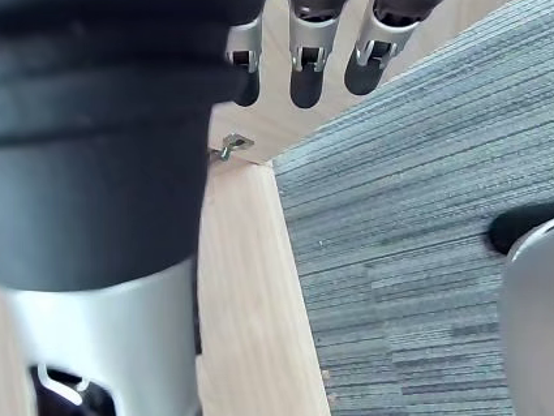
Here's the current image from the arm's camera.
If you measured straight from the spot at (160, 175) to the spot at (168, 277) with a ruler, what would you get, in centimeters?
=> Going straight from the spot at (160, 175) to the spot at (168, 277) covers 1.8 cm.
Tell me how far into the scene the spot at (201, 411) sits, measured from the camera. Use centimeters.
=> The depth of the spot at (201, 411) is 8.1 cm.
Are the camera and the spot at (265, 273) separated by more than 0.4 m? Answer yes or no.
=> Yes
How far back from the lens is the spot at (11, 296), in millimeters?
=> The spot at (11, 296) sits 62 mm from the camera.
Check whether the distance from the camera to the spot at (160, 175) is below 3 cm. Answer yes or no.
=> No
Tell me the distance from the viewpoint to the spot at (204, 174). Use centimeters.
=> Relative to the camera, the spot at (204, 174) sits at a depth of 7.0 cm.
